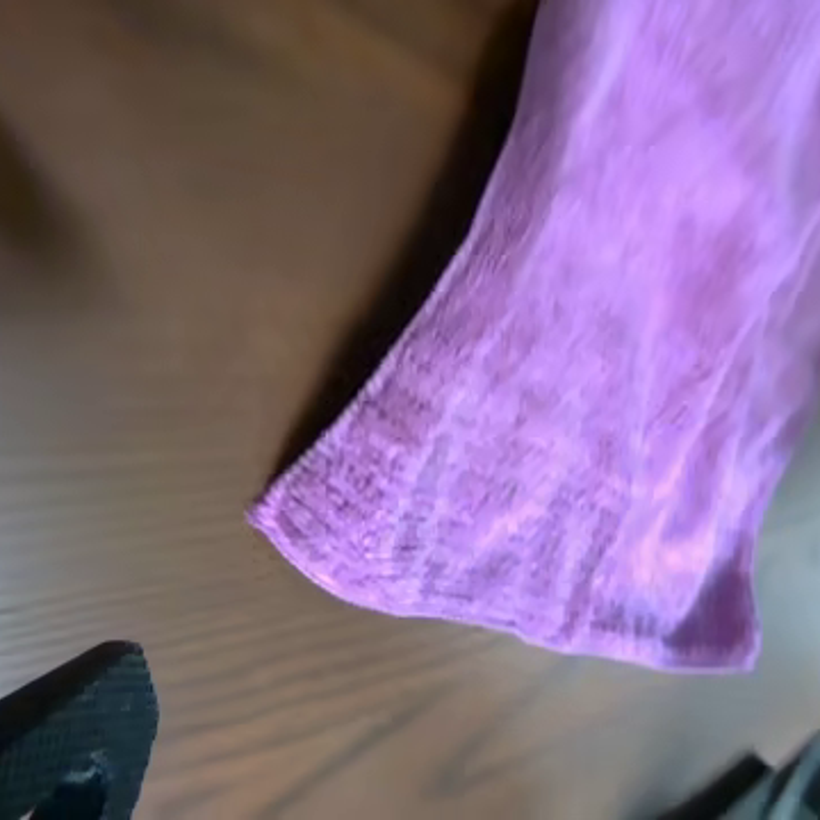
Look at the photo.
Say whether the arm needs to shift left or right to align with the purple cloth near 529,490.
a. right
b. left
a.
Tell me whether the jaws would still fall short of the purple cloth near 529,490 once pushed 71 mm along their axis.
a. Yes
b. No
a.
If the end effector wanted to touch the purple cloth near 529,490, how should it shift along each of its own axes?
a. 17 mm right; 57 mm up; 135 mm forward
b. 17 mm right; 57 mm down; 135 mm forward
b.
